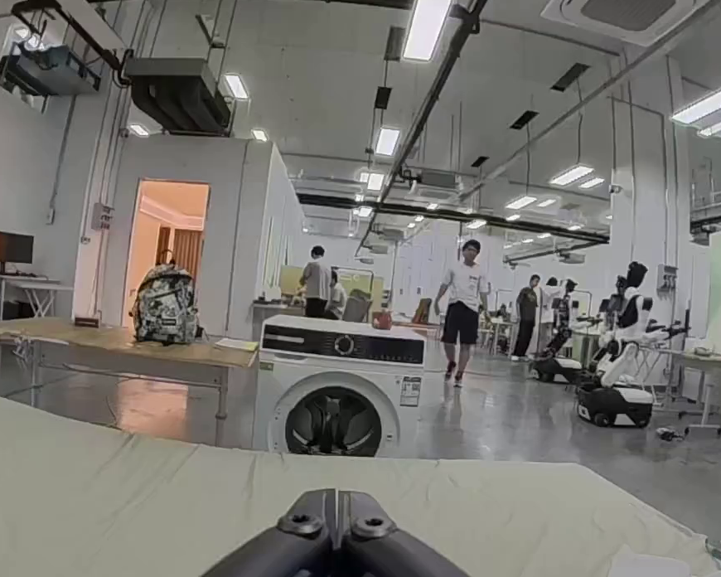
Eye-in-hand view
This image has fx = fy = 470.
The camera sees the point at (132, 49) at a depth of 5.402 m.
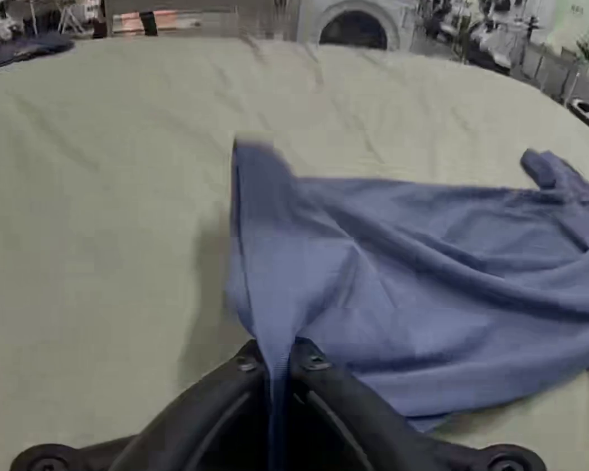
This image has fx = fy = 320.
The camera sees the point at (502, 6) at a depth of 2.840 m.
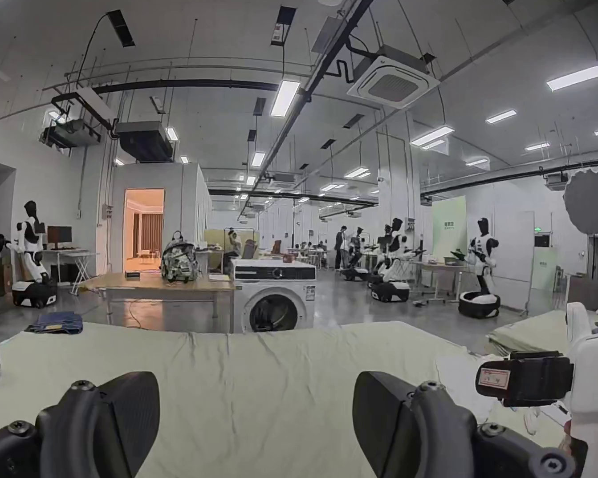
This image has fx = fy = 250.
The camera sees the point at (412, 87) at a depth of 3.049 m.
